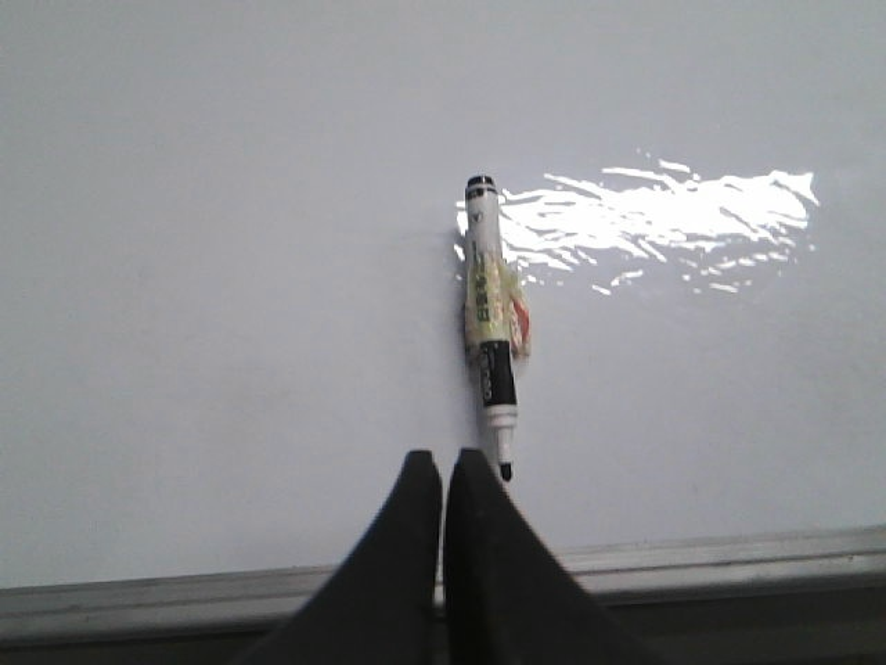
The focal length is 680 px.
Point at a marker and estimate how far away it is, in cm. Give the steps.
Pixel: (487, 308)
Edges: (483, 176), (494, 438)
Size in pixels = sqrt((494 - 483)^2 + (438 - 176)^2) = 262 px
Real size: about 12.0 cm
Depth = focal length * real size / size in pixels = 680 * 12.0 / 262 = 31.1 cm
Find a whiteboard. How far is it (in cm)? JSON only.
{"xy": [231, 176], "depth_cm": 35.1}
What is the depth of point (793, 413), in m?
0.307
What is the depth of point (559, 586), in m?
0.075
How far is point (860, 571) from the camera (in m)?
0.278
